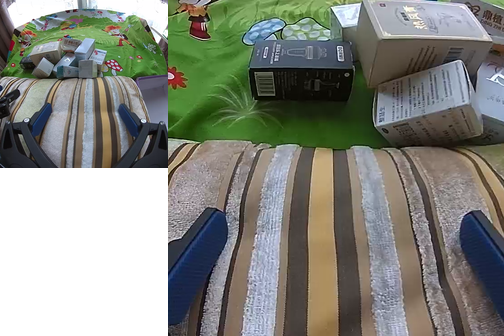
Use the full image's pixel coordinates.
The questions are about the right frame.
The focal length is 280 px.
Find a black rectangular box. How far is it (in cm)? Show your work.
Pixel: (301, 71)
Edges: (248, 69), (354, 71)
Apparent span = √((354 - 248)² + (71 - 69)²) = 106 px
Physical span ≈ 8.2 cm
Depth = focal length · physical span / apparent span = 280 · 8.2 / 106 = 21.7 cm
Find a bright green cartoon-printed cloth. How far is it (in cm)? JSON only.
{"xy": [175, 97], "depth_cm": 22.2}
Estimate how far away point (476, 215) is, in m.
0.098
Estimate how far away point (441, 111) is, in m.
0.165
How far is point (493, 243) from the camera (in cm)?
8.2
